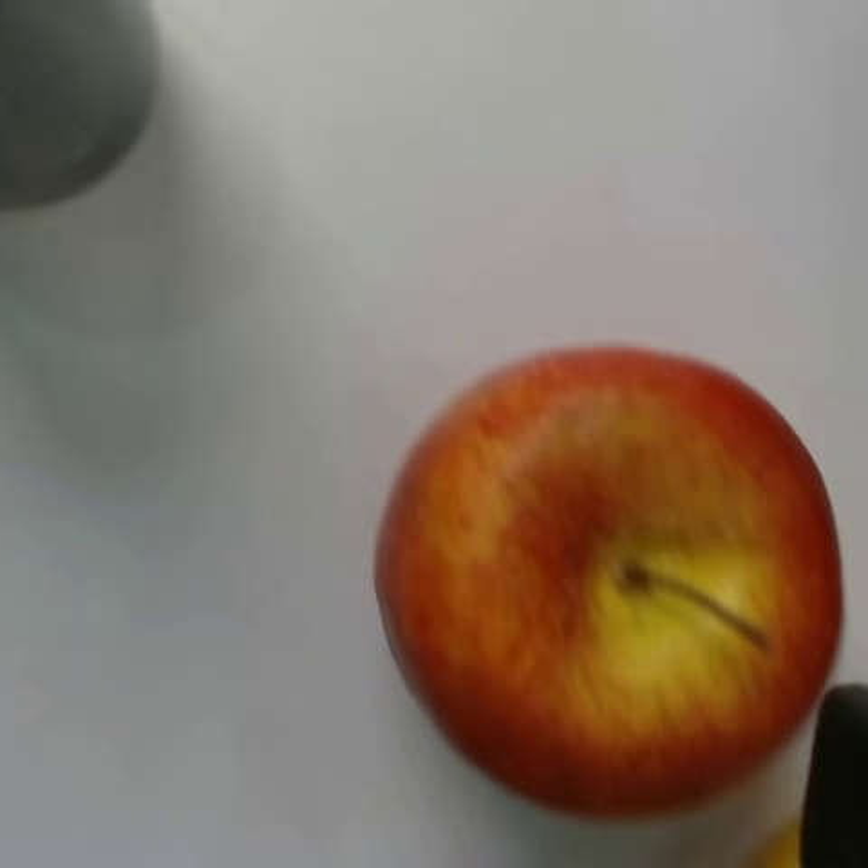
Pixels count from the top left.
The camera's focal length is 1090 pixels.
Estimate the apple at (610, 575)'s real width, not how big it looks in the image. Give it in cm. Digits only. 7.1
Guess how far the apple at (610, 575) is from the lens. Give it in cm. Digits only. 16.8
